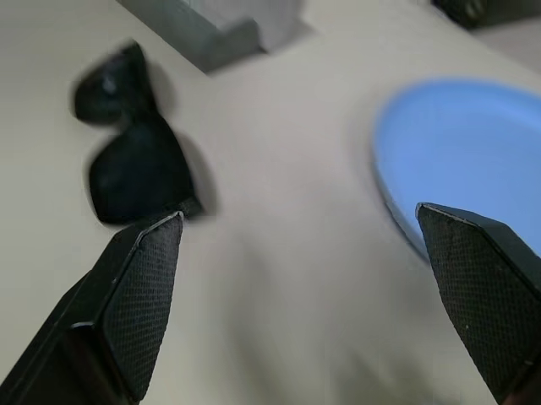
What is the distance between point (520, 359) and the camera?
0.201 feet

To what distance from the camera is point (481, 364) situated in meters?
0.071

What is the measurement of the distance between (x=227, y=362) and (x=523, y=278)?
0.114 m

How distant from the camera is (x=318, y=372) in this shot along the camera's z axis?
147 mm

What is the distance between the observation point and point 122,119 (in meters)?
0.217

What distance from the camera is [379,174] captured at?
0.691 feet

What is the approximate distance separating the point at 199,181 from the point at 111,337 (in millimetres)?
146

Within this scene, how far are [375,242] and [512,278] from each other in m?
0.127

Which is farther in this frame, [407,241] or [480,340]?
[407,241]

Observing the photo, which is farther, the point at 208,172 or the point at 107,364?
the point at 208,172

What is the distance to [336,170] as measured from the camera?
219 mm

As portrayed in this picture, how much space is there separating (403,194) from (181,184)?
0.441 feet

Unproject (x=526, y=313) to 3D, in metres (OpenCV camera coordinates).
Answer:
(0.048, 0.020, 0.060)

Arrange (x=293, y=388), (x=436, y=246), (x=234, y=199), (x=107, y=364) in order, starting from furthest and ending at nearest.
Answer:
1. (x=234, y=199)
2. (x=293, y=388)
3. (x=436, y=246)
4. (x=107, y=364)

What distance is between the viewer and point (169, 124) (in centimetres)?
22.8

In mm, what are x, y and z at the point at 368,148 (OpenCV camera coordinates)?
(72, -38, 234)

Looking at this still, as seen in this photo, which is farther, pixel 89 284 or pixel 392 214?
pixel 392 214

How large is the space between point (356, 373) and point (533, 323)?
0.105m

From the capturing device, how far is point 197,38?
0.266m

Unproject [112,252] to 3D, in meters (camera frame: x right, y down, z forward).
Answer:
(-0.033, 0.011, 0.071)

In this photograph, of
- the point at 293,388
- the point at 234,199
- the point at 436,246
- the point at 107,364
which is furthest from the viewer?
the point at 234,199

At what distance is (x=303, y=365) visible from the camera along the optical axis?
0.484ft
